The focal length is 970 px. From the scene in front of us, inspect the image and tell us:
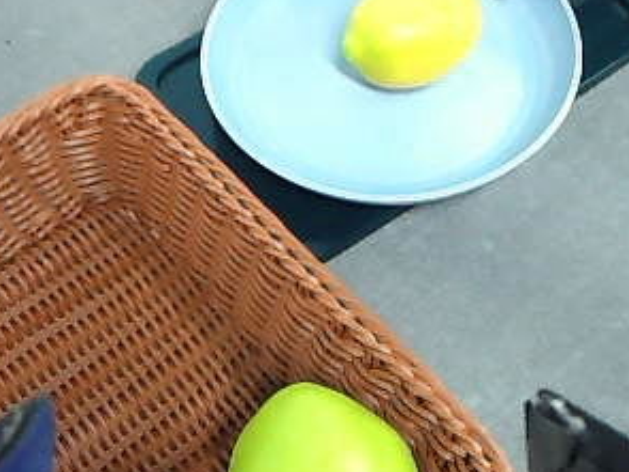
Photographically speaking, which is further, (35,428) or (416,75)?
(416,75)

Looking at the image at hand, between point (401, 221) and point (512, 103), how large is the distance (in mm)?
92

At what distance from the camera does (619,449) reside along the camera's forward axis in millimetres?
112

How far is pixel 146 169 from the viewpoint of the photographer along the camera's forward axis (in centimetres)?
47.6

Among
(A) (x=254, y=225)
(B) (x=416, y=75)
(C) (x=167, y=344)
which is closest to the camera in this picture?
(A) (x=254, y=225)

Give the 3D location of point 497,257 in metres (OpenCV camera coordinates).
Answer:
(0.091, 0.011, 0.483)

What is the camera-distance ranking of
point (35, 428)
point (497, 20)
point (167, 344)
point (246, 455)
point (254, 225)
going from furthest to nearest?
point (497, 20) → point (167, 344) → point (254, 225) → point (246, 455) → point (35, 428)

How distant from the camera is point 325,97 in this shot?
0.54 m

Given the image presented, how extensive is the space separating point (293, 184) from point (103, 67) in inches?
5.64

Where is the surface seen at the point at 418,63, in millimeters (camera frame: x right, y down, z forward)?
(54, -90, 501)

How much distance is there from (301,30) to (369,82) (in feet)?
0.18

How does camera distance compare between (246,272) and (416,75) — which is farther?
(416,75)

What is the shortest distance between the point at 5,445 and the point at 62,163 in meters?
0.39

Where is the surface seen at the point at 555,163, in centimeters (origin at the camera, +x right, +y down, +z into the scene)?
(12.6, -3.8, 51.1)

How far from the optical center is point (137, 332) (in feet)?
1.52

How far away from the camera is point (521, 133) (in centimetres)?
50.7

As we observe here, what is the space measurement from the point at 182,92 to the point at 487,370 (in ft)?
0.75

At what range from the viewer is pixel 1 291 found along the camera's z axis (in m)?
0.47

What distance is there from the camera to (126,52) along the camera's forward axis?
56.6 centimetres

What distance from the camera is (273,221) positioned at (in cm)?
42.7

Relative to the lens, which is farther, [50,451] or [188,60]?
[188,60]

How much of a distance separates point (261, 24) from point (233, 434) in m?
0.24

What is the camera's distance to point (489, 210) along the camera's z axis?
0.50 metres
